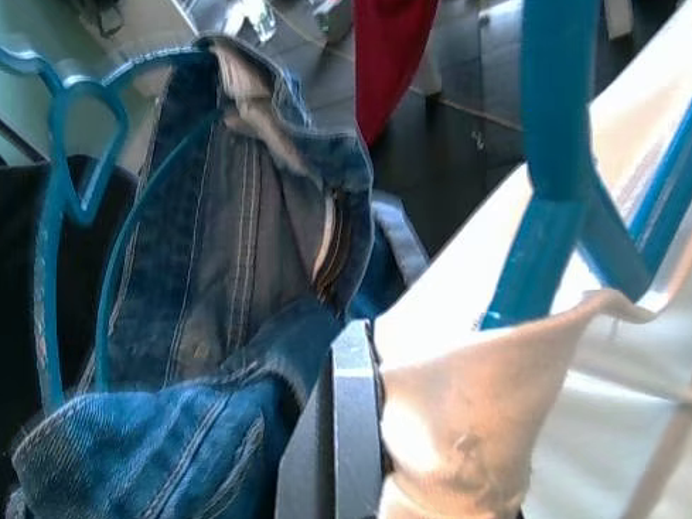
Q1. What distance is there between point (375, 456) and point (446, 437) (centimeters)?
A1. Straight-line distance, point (375, 456) to point (446, 437): 0.9 cm.

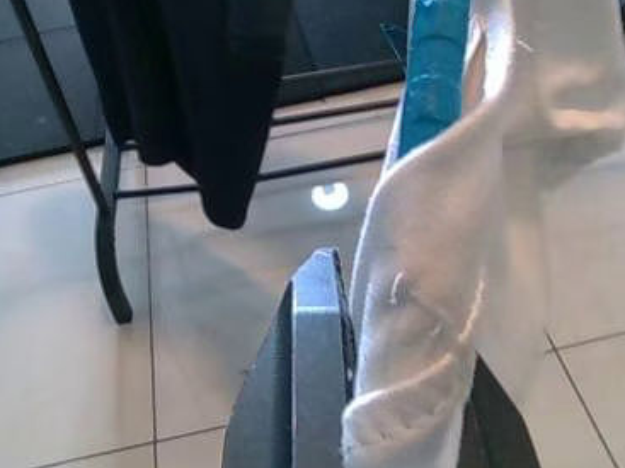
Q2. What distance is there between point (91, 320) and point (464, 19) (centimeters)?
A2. Straight-line distance, point (91, 320) to point (464, 19): 104.0 cm.

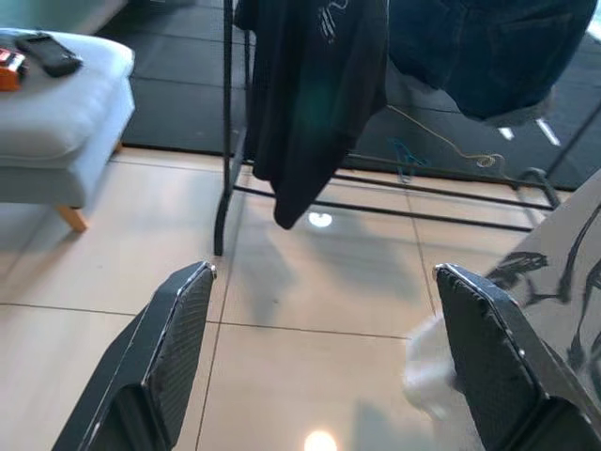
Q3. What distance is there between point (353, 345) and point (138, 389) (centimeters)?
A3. Straight-line distance, point (353, 345) to point (138, 389): 86.4 cm.

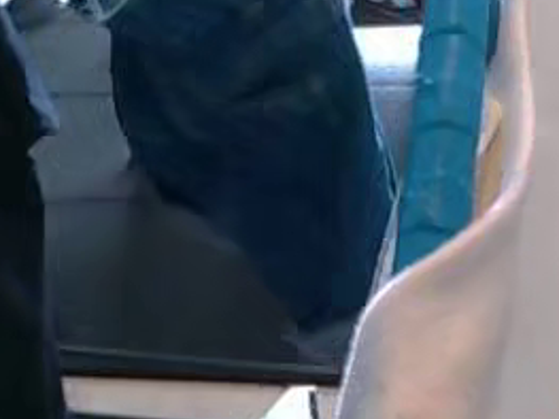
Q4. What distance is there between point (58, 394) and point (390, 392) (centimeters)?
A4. Straight-line distance, point (58, 394) to point (390, 392): 80.6 cm.

